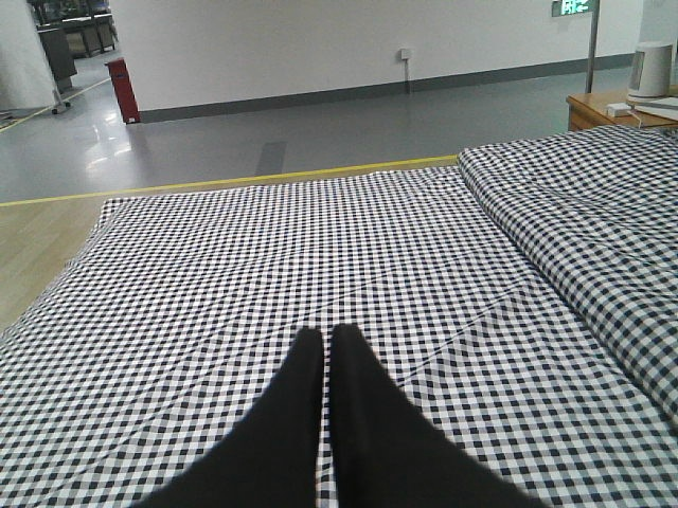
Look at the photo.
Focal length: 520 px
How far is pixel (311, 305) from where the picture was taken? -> Roughly 37.1 inches from the viewpoint.
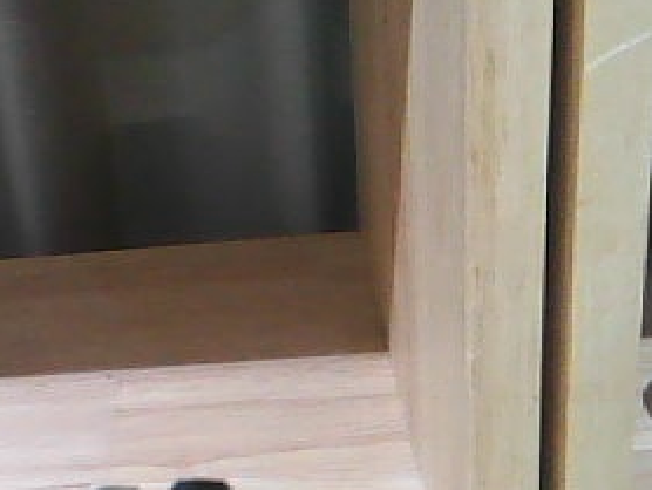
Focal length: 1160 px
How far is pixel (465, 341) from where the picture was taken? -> Roughly 11.7 inches from the viewpoint.
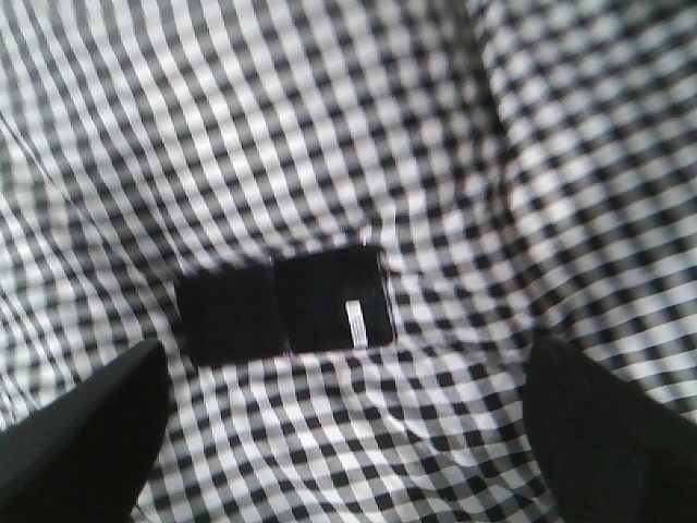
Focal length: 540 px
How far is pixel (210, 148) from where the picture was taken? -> Roughly 14.3 inches from the viewpoint.
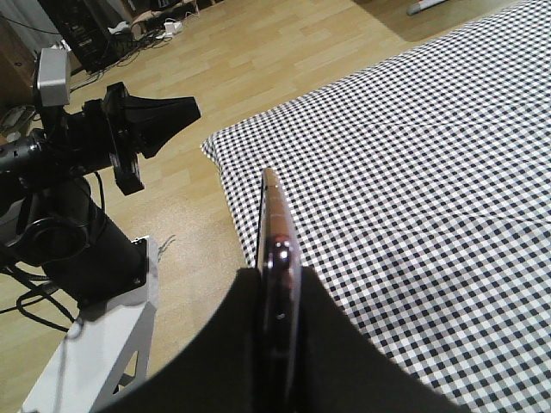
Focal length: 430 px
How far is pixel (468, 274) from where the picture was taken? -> Roughly 28.6 inches from the viewpoint.
